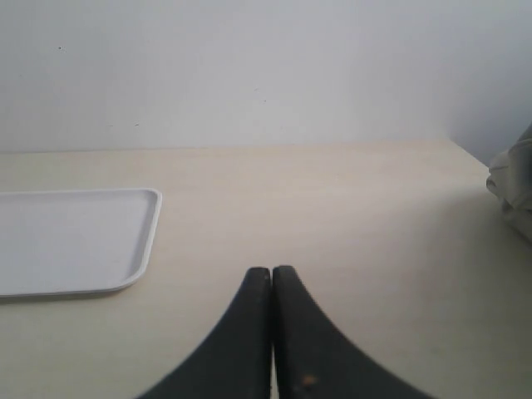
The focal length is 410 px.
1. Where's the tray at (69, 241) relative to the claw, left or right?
Confirmed: left.
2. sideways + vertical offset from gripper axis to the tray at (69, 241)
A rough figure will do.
Move 21 centimeters to the left and 15 centimeters down.
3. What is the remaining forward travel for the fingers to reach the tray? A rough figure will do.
The tray is 31 centimeters ahead.
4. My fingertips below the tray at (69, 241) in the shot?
Yes.
